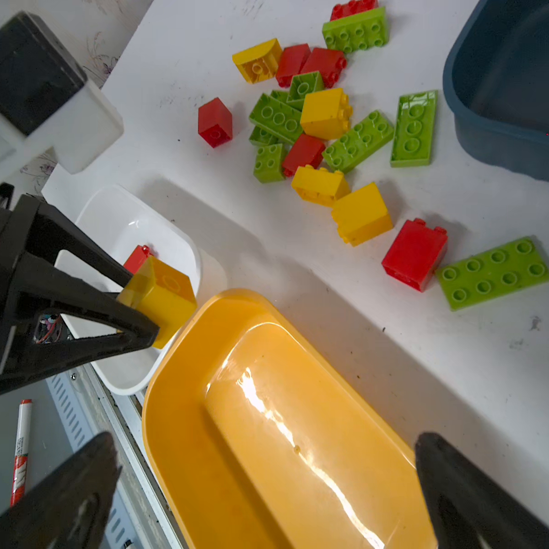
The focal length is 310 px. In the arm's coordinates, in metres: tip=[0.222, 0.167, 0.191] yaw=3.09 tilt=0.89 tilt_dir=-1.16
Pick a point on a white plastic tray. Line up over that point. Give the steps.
White plastic tray: at (116, 220)
Going straight down, the gripper lands at: (370, 402)
Offset right in the image: about -0.316 m
Offset up in the image: about 0.214 m
Image right, in the arm's axes = (cos(yaw), sin(yaw)) = (cos(3.09), sin(3.09)) = (-0.999, 0.052)
Image up, in the arm's axes = (-sin(yaw), cos(yaw)) = (-0.052, -0.999)
Move = offset right * image right + offset up * image up = -0.316 * (-0.999, 0.052) + 0.214 * (-0.052, -0.999) = (0.305, -0.230) m
Target = tip + move = (0.222, 0.167) + (0.305, -0.230) = (0.527, -0.063) m
Length of the move = sqrt(0.305^2 + (-0.230)^2) = 0.382 m
Lined up before moving (within 0.02 m)? 0.382 >= 0.02, so no
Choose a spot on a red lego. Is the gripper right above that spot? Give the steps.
Red lego: at (411, 260)
Going straight down, the gripper lands at: (370, 402)
Offset right in the image: about 0.045 m
Offset up in the image: about 0.096 m
Image right, in the arm's axes = (cos(yaw), sin(yaw)) = (cos(3.09), sin(3.09)) = (-0.999, 0.052)
Image up, in the arm's axes = (-sin(yaw), cos(yaw)) = (-0.052, -0.999)
Move = offset right * image right + offset up * image up = 0.045 * (-0.999, 0.052) + 0.096 * (-0.052, -0.999) = (-0.050, -0.094) m
Target = tip + move = (0.222, 0.167) + (-0.050, -0.094) = (0.172, 0.073) m
Length of the move = sqrt((-0.050)^2 + (-0.094)^2) = 0.106 m
Lined up (within 0.02 m)? 0.106 >= 0.02, so no
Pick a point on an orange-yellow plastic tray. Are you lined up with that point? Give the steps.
Orange-yellow plastic tray: at (280, 464)
Going straight down, the gripper lands at: (370, 402)
Offset right in the image: about -0.081 m
Offset up in the image: about -0.049 m
Image right, in the arm's axes = (cos(yaw), sin(yaw)) = (cos(3.09), sin(3.09)) = (-0.999, 0.052)
Image up, in the arm's axes = (-sin(yaw), cos(yaw)) = (-0.052, -0.999)
Move = offset right * image right + offset up * image up = -0.081 * (-0.999, 0.052) + (-0.049) * (-0.052, -0.999) = (0.083, 0.045) m
Target = tip + move = (0.222, 0.167) + (0.083, 0.045) = (0.305, 0.212) m
Length of the move = sqrt(0.083^2 + 0.045^2) = 0.094 m
Lined up (within 0.02 m)? 0.094 >= 0.02, so no
